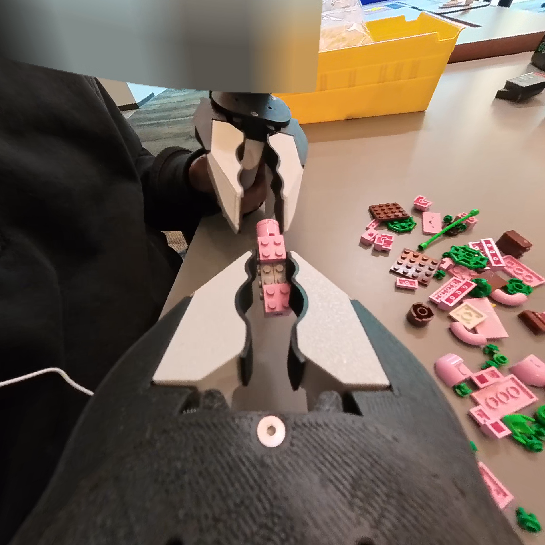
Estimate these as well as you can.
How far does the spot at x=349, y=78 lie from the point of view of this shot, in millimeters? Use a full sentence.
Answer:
The camera is separated from the spot at x=349, y=78 by 377mm.
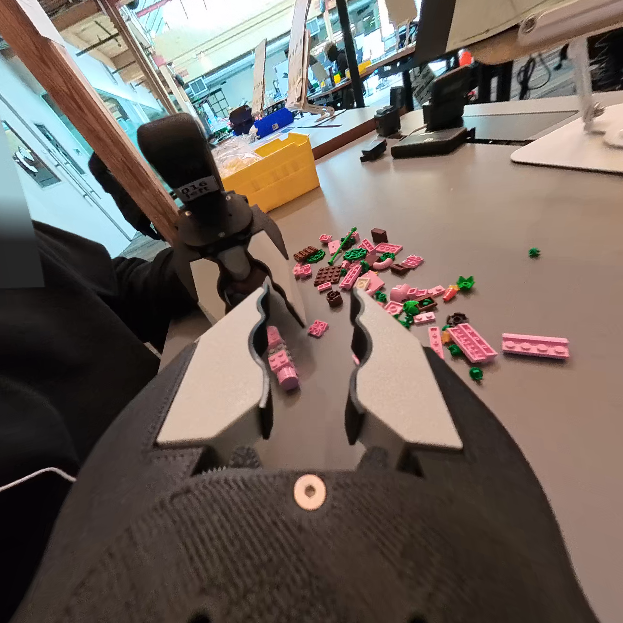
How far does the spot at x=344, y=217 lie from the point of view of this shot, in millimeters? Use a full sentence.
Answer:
The camera is separated from the spot at x=344, y=217 by 432mm.
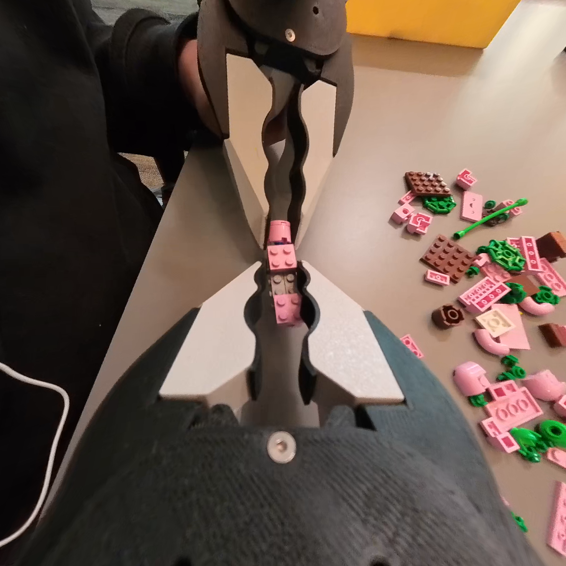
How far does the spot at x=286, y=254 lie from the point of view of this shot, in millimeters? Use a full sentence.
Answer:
The camera is separated from the spot at x=286, y=254 by 144mm.
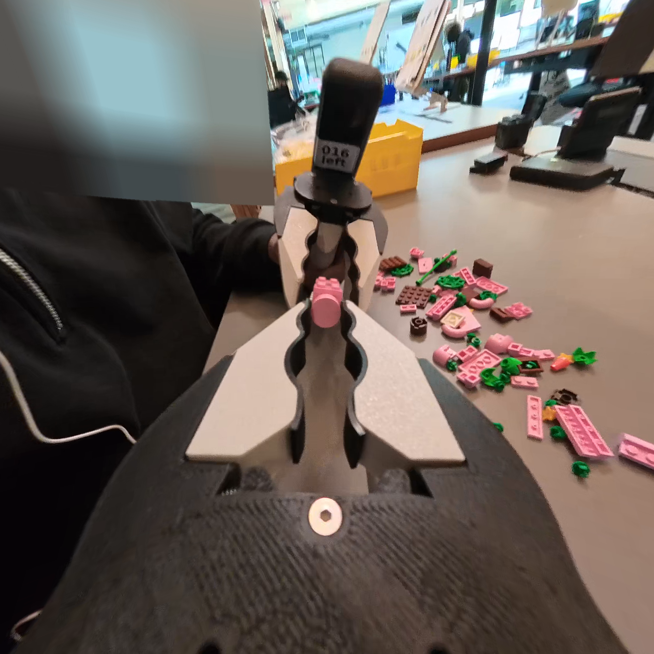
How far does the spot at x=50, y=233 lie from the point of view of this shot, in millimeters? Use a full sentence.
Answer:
The camera is separated from the spot at x=50, y=233 by 217mm.
